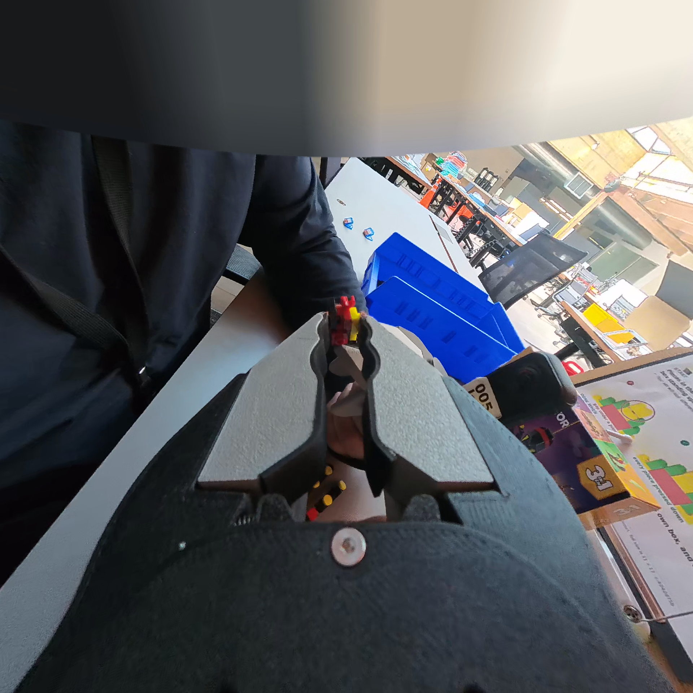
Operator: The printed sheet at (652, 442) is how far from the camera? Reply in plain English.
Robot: About 33 cm.
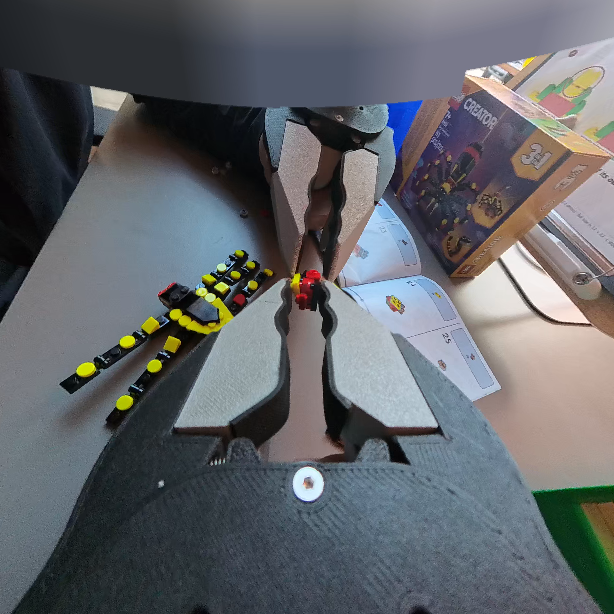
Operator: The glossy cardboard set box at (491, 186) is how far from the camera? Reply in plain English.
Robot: About 24 cm.
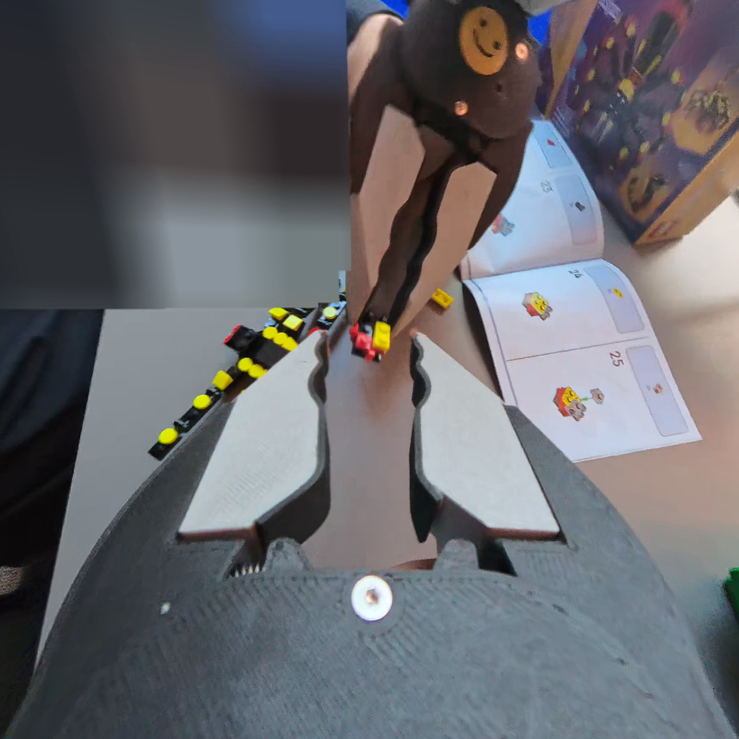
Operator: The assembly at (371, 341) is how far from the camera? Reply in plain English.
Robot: About 17 cm.
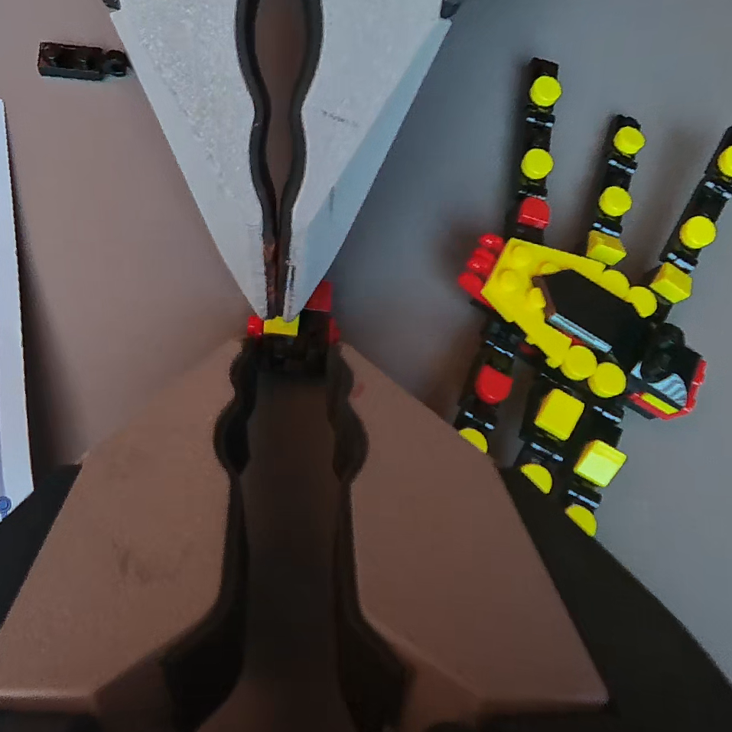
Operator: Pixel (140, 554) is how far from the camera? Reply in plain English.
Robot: About 7 cm.
